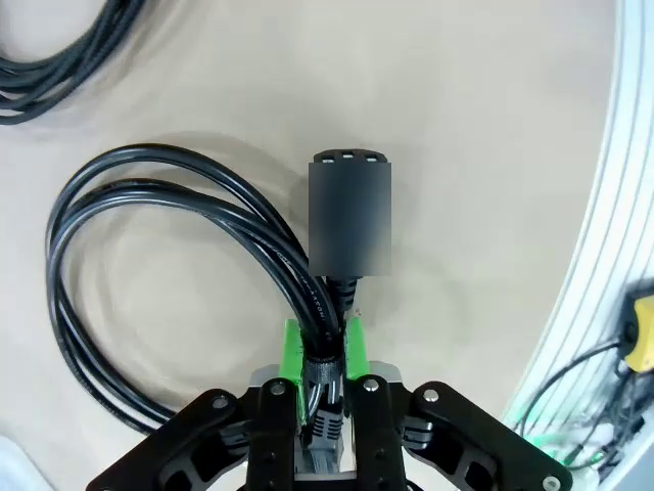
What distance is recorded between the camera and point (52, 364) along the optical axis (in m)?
0.186

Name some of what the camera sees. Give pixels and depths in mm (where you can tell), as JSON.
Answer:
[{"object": "cable", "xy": [61, 55]}, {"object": "blocky plug", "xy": [351, 220], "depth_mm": 114}]

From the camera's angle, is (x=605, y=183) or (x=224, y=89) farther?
(x=605, y=183)

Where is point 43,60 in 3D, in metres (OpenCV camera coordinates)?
(-0.123, -0.084, 0.112)

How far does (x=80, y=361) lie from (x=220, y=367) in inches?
3.35

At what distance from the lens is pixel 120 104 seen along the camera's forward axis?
125 mm

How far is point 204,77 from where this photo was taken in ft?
0.400

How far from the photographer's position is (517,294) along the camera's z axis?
157 millimetres

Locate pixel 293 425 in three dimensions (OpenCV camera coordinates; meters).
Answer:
(-0.008, 0.044, 0.088)

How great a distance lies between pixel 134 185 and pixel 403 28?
11.5cm

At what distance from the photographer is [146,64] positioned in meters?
0.119

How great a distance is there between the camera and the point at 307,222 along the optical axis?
0.474 ft

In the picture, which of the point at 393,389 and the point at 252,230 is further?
the point at 252,230

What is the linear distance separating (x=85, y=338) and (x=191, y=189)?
115 millimetres

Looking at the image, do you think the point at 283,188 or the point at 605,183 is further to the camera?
the point at 605,183

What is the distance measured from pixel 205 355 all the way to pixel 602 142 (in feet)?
0.699

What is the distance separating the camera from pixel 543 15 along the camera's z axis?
10.6 cm

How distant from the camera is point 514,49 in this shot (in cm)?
11.4
